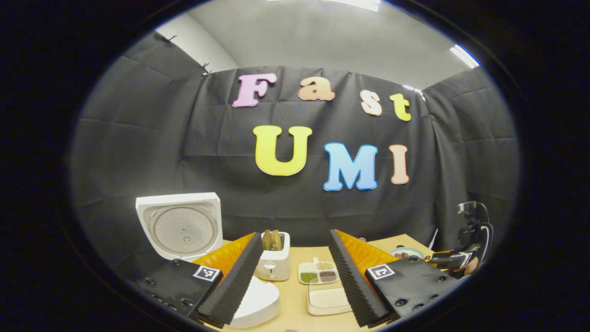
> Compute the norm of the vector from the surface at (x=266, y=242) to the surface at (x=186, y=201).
38.6 cm
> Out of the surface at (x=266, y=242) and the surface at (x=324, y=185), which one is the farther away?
the surface at (x=324, y=185)
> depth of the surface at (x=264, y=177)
89.3 cm
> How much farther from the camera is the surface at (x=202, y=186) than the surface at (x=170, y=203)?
58.7 cm
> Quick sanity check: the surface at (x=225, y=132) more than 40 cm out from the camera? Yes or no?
yes
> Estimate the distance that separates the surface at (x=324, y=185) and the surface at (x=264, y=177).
36.9 cm
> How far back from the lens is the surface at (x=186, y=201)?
30.9 cm
